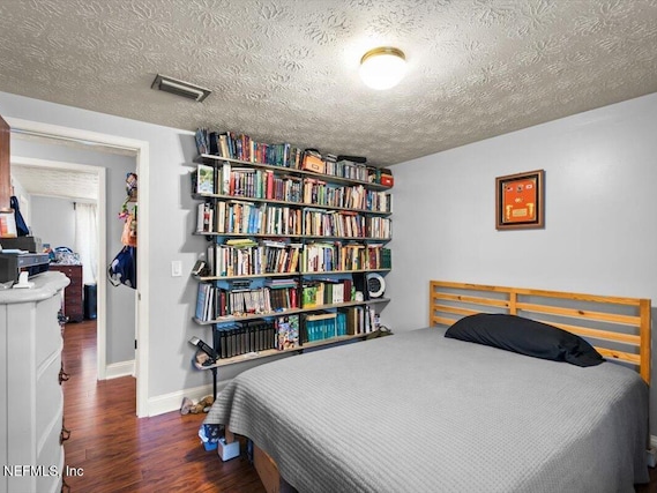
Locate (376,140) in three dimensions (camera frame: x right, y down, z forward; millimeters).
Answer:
(434, -957, 2992)

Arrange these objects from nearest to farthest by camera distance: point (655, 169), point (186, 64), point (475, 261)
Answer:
point (186, 64) → point (655, 169) → point (475, 261)

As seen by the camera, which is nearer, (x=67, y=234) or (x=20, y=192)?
(x=20, y=192)

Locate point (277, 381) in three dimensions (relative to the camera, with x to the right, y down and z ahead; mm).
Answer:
(-278, 735, 1806)

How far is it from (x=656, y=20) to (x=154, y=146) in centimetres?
304

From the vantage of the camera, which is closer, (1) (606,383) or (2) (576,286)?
(1) (606,383)

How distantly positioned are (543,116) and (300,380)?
2522 millimetres

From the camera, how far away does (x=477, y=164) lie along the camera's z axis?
10.1 feet

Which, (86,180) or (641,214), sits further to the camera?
(86,180)

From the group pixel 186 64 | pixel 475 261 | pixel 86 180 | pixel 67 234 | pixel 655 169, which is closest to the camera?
pixel 186 64

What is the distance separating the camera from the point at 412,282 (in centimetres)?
364

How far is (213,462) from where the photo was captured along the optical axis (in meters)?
2.03

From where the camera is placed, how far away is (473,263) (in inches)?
122

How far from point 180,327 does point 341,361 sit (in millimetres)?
1482

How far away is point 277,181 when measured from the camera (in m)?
3.03

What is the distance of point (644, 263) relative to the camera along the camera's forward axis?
219 centimetres

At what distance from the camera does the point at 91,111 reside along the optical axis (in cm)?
238

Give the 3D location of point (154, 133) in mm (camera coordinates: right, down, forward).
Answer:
(-1398, -907, 2647)

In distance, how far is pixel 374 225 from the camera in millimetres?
3790

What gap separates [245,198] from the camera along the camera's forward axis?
281cm

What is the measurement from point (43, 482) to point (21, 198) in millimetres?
6359

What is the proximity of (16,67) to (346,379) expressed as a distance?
248 cm

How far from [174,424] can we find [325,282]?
176cm
